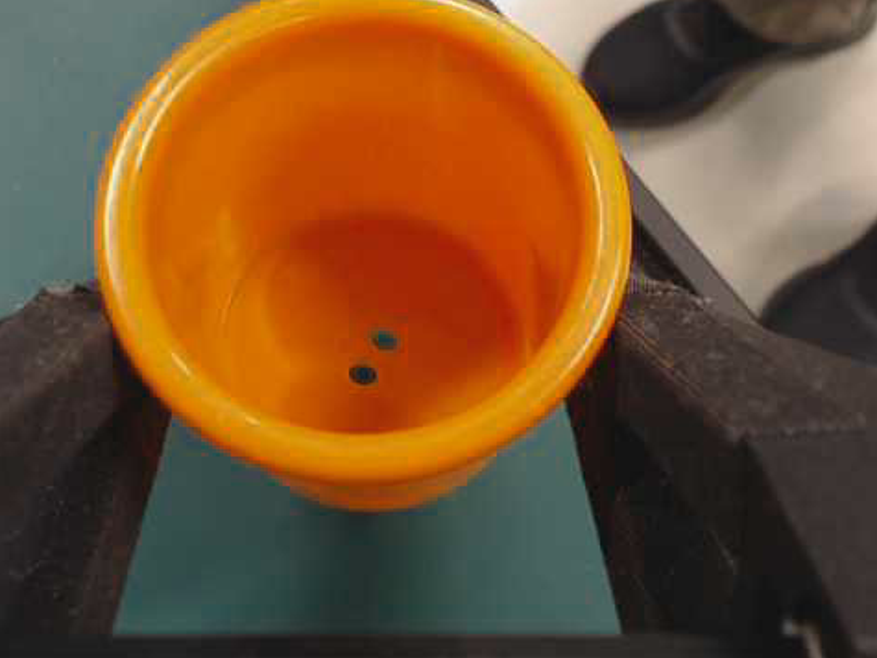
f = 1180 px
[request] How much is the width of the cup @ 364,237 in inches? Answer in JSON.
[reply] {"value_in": 2.2}
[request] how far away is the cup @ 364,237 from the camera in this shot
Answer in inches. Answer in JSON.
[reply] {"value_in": 6.4}
